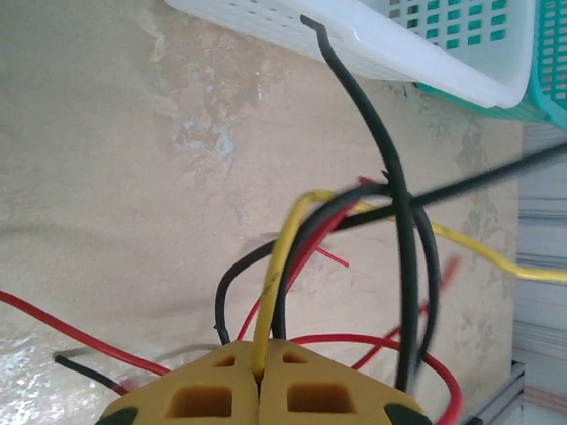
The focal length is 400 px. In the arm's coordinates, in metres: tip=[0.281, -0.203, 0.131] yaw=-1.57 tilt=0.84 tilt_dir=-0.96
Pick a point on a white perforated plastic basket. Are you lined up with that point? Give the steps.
White perforated plastic basket: pixel (454, 33)
Going straight down, the gripper lands at: (84, 287)
Offset right in the picture ≈ 0.232 m
Offset up in the picture ≈ 0.163 m
Picture right, in the arm's axes = (cos(yaw), sin(yaw)) = (cos(-1.57), sin(-1.57)) = (0.001, -1.000)
Picture up, in the arm's axes = (-sin(yaw), cos(yaw)) = (1.000, 0.001)
Move = offset right × picture right + offset up × picture up = 0.232 × (0.001, -1.000) + 0.163 × (1.000, 0.001) = (0.163, -0.232) m
Target = tip + move = (0.281, -0.203) + (0.163, -0.232) = (0.444, -0.435) m
Length of the move = √(0.163² + (-0.232)²) = 0.284 m
Lined up (within 0.02 m)? 0.284 ≥ 0.02, so no
